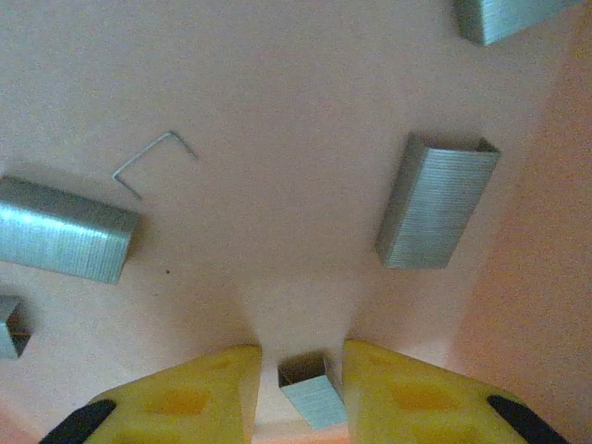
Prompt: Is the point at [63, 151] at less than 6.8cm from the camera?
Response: Yes

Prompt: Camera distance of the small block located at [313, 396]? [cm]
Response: 9.3cm

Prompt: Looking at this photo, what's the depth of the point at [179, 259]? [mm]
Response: 67mm

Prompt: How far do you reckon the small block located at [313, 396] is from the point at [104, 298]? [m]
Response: 0.056m

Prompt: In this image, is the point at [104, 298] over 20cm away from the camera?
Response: No

